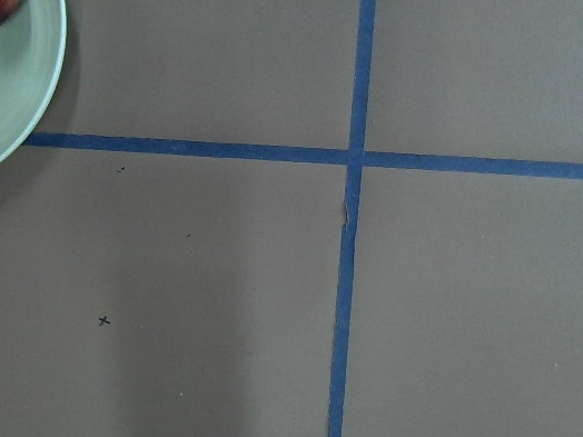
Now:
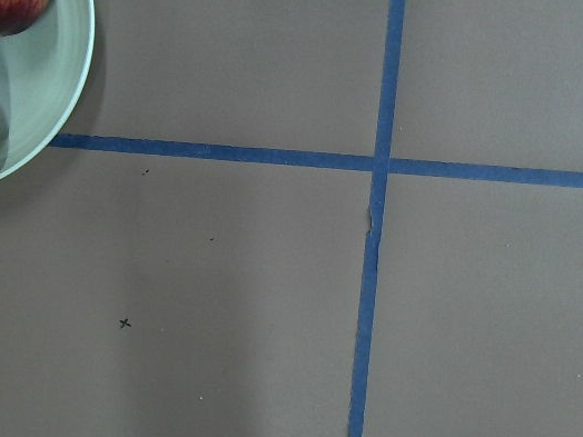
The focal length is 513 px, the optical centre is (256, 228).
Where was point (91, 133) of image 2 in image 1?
[67, 132]
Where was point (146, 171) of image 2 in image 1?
[121, 168]
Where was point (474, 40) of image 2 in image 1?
[446, 32]
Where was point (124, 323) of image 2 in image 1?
[102, 320]
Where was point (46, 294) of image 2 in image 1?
[24, 293]
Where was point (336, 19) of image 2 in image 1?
[308, 13]
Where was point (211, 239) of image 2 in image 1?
[188, 235]
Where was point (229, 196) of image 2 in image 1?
[205, 191]
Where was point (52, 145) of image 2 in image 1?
[28, 143]
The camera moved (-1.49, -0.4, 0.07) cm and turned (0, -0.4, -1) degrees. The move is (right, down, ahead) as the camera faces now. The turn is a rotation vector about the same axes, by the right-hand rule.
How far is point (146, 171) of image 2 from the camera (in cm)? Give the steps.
In image 1: (121, 168)
Lens distortion: small
Corrected for the turn = (121, 168) rotated by (0, 0.4, 1) degrees = (126, 166)
Shift in x = 126 − 146 = -20 px
Pixels from centre = 126 − 256 = -130 px
Depth = (focal length × move right − pixels from centre × move ahead) ÷ shift = (513 × (-1.49) − (-130) × 0.07) ÷ (-20) = (-764.37 − (-9.1)) ÷ (-20) = -755.27 ÷ (-20) = 37.8 cm
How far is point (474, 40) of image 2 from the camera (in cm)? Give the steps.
In image 1: (446, 32)
Lens distortion: small
Corrected for the turn = (446, 32) rotated by (0, 0.4, 1) degrees = (453, 35)
Shift in x = 453 − 474 = -21 px
Pixels from centre = 453 − 256 = 197 px
Depth = (focal length × move right − pixels from centre × move ahead) ÷ shift = (513 × (-1.49) − 197 × 0.07) ÷ (-21) = (-764.37 − 13.79) ÷ (-21) = -778.16 ÷ (-21) = 37.1 cm
